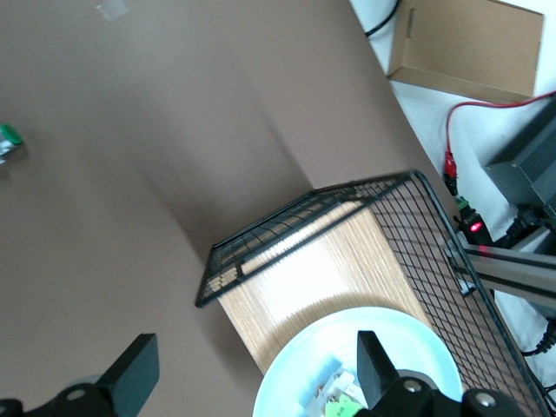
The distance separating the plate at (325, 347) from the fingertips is 5.6 inches.
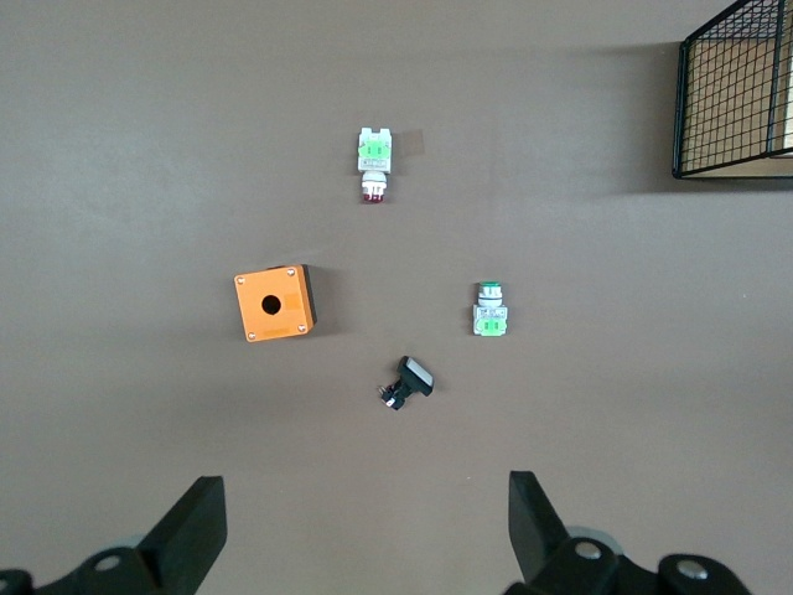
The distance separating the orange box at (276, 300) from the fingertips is 15.8 inches.
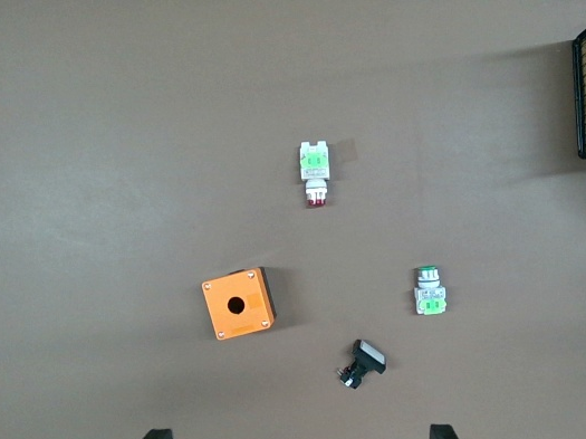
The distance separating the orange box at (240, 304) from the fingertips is 15.6 inches.
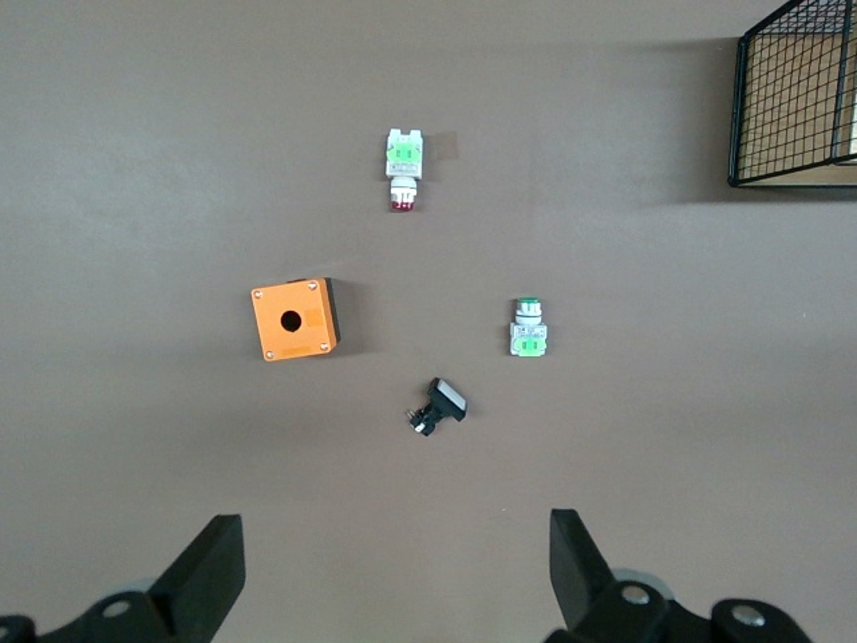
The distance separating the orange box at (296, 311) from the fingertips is 15.6 inches.
